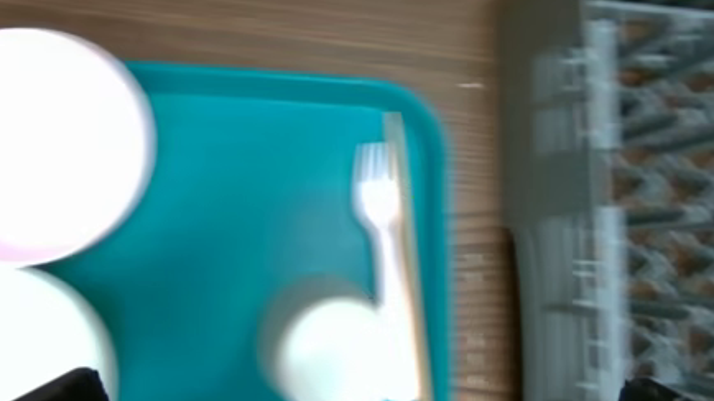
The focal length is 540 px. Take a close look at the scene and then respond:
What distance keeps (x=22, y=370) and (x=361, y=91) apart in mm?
245

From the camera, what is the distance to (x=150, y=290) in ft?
1.006

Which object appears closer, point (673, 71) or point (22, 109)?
point (22, 109)

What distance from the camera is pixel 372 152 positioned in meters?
0.338

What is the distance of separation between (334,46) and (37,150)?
185mm

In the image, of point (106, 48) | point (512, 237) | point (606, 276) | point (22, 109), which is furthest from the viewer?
point (512, 237)

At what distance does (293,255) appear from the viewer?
1.060 feet

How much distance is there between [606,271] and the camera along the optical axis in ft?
0.838

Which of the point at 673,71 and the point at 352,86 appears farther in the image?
the point at 673,71

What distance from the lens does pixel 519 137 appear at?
0.334 m

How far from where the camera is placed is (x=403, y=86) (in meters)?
0.352

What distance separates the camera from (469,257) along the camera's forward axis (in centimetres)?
34.6

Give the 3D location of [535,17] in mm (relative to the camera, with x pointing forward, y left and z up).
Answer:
(320, -107, 110)

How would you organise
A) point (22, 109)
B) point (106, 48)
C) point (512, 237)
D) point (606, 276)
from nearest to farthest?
point (606, 276), point (22, 109), point (106, 48), point (512, 237)

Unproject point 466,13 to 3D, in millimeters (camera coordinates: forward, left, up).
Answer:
(367, -75, 128)

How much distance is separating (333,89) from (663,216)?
245mm

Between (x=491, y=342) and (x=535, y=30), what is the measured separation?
196mm

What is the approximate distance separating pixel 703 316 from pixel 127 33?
1.382 feet

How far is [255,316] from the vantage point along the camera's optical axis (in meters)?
0.315

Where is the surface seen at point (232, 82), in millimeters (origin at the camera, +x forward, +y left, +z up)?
(320, 74, 70)

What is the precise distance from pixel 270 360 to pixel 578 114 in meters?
0.207

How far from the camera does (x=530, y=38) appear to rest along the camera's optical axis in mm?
325

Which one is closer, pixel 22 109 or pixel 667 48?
pixel 22 109
